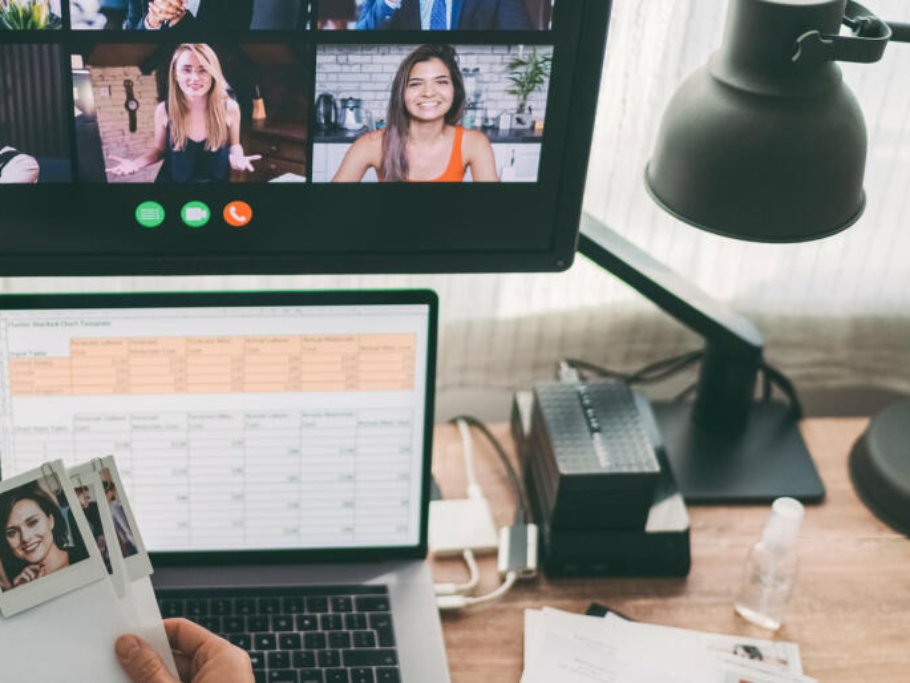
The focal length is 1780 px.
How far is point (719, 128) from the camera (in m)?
1.177
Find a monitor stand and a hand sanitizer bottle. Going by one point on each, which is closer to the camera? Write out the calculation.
Monitor stand: at (739, 457), depth ≈ 153.5 cm
Hand sanitizer bottle: at (771, 566), depth ≈ 137.5 cm
Depths: 137.5 < 153.5
Answer: hand sanitizer bottle
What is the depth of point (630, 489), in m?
1.382
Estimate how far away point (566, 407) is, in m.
1.439
